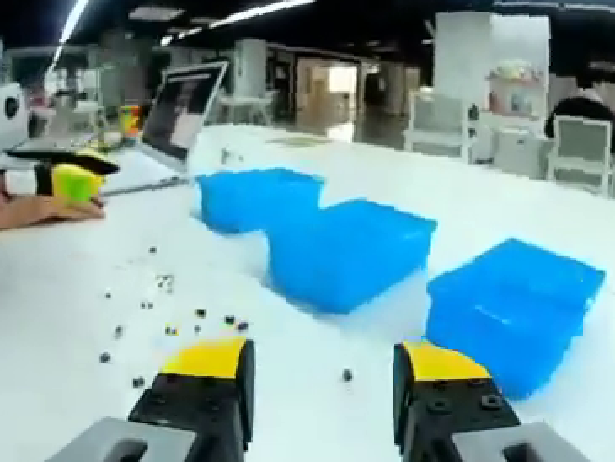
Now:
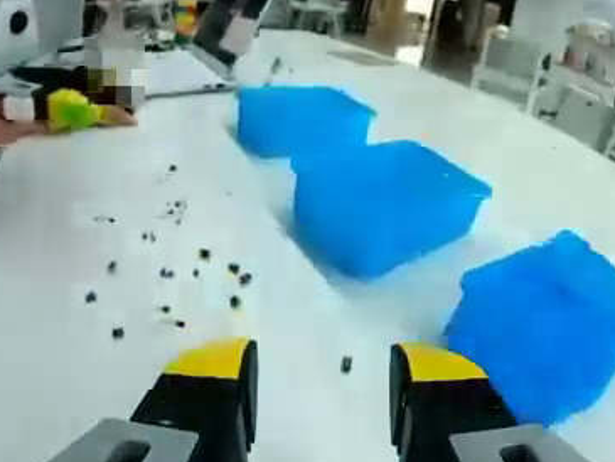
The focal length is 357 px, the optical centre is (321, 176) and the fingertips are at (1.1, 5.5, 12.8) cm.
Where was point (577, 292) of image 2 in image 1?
[531, 285]
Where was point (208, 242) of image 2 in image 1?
[202, 303]
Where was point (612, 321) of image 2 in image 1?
[565, 298]
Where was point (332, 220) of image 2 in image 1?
[305, 271]
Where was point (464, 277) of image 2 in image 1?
[429, 285]
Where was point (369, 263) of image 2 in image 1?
[345, 299]
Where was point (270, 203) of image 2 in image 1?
[249, 266]
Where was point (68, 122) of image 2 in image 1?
[67, 197]
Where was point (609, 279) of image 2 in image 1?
[557, 267]
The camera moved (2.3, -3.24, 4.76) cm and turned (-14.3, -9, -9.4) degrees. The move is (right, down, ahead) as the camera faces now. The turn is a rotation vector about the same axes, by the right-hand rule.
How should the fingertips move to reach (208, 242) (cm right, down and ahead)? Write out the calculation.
Match in image 1: (202, 303)
Lens distortion: too large to triangulate
Depth by eye ~ 28.2 cm
Right of the camera ~ -9.4 cm
Down from the camera ~ 5.5 cm
Offset = (right, down, depth) - fingertips = (-9.4, 5.5, 28.2) - (1.1, 5.5, 12.8) = (-10.5, 0.0, 15.4) cm
Between the fingers? no
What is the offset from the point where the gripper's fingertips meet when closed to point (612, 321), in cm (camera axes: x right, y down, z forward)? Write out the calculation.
Match in image 1: (565, 298)
Lens distortion: too large to triangulate
Depth by eye ~ 21.4 cm
Right of the camera ~ 25.5 cm
Down from the camera ~ 12.7 cm
Offset = (right, down, depth) - fingertips = (25.5, 12.7, 21.4) - (1.1, 5.5, 12.8) = (24.4, 7.2, 8.6) cm
Between the fingers? no
